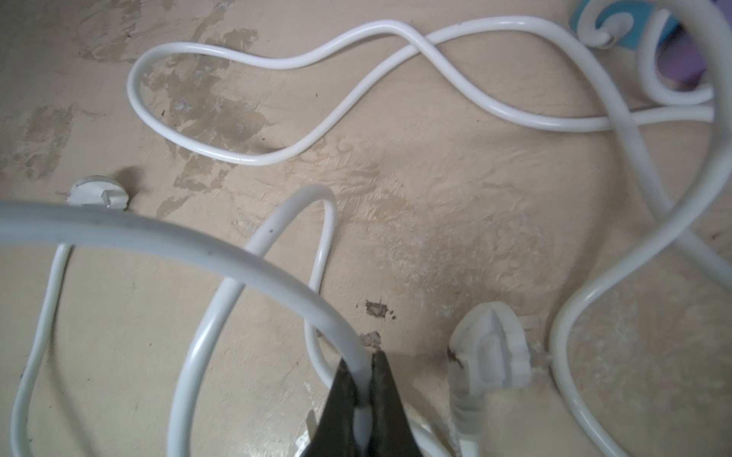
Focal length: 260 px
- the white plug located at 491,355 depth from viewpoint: 113 millimetres
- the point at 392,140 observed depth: 176 millimetres
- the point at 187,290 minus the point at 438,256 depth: 36 millimetres
